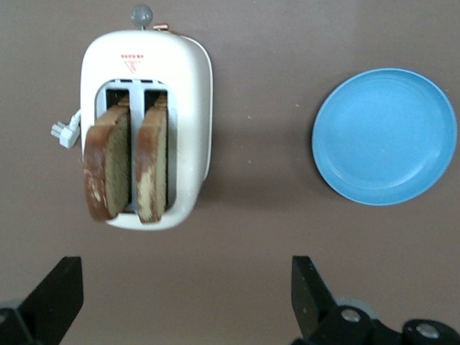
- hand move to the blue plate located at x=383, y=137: right: 26 centimeters / up: 2 centimeters / forward: 35 centimeters
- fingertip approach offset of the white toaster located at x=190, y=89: 22 centimeters
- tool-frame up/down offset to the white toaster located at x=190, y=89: up: 9 centimeters
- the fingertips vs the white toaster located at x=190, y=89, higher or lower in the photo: lower
